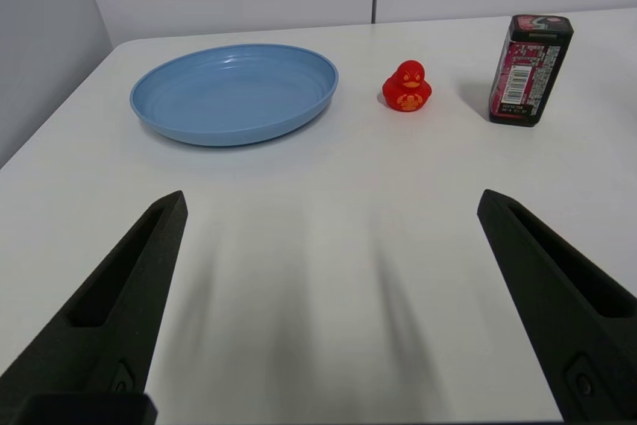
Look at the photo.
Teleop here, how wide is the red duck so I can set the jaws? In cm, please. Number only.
4
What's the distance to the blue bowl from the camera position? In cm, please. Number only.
41
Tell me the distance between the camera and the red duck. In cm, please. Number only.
36
